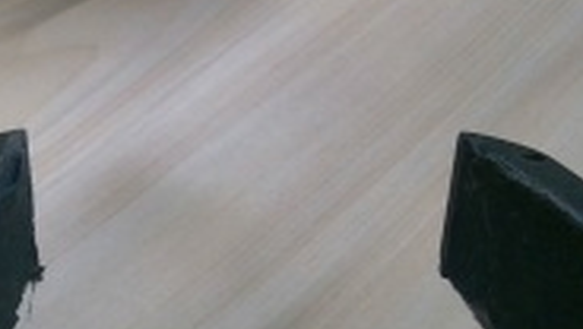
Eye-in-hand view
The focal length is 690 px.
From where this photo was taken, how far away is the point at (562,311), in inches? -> 3.3 in.
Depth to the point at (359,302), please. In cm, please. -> 17.6 cm.
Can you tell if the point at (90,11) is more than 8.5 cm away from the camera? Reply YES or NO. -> YES.
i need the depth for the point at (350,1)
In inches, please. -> 9.3 in.
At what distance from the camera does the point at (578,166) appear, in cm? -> 21.5 cm.
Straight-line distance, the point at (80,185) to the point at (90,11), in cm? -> 6.6 cm.
